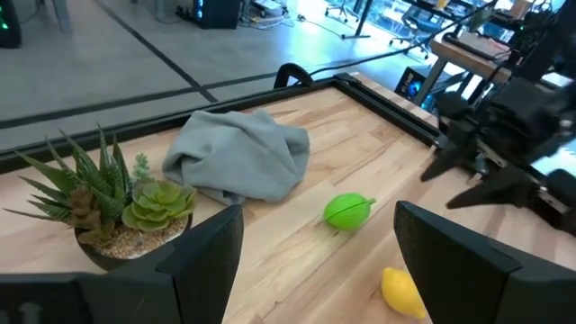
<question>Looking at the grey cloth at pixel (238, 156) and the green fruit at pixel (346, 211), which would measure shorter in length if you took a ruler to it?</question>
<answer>the green fruit</answer>
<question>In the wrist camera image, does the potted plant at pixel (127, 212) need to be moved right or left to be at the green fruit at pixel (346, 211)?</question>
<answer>right</answer>
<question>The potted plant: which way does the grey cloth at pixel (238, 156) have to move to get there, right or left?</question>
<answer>left</answer>
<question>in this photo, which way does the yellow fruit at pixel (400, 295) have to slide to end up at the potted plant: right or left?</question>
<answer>left</answer>
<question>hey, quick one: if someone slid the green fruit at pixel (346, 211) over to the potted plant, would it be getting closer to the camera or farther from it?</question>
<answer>closer</answer>
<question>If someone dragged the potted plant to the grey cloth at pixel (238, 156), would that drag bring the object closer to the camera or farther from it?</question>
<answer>farther</answer>
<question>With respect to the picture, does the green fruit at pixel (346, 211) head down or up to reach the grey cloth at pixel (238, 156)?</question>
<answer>up</answer>
